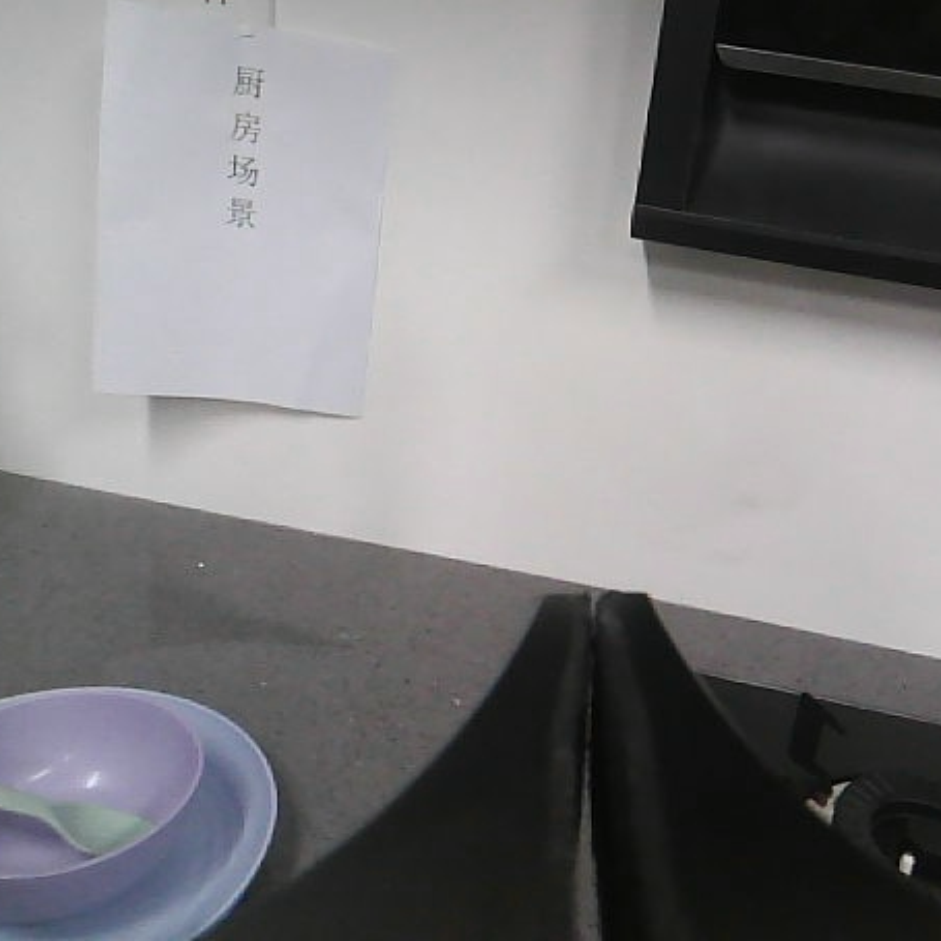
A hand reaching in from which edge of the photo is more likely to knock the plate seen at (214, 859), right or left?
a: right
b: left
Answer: b: left
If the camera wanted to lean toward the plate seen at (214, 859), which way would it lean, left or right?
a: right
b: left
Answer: b: left
